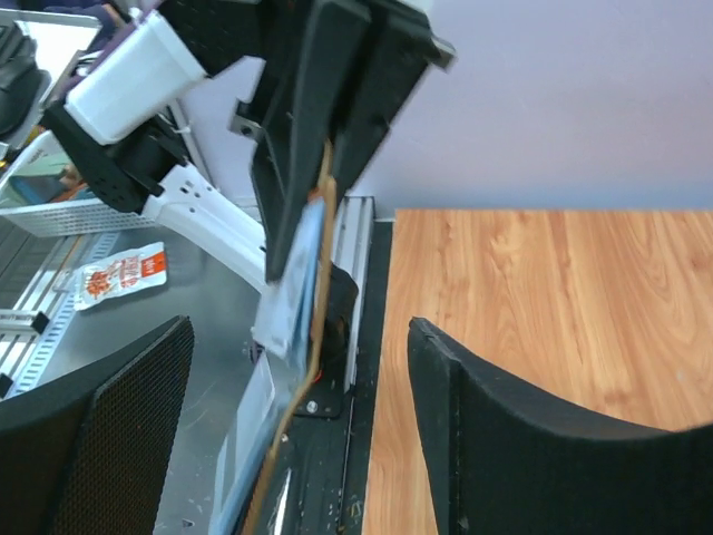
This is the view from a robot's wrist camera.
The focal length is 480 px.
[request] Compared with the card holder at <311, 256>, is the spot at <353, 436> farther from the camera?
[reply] yes
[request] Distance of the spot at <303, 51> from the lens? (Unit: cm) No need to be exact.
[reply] 20
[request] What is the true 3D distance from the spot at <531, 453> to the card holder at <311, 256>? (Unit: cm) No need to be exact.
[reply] 13
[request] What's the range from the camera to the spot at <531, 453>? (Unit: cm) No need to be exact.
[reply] 6
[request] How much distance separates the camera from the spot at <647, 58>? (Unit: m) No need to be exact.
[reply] 0.63
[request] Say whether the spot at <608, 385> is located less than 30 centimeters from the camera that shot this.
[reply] no
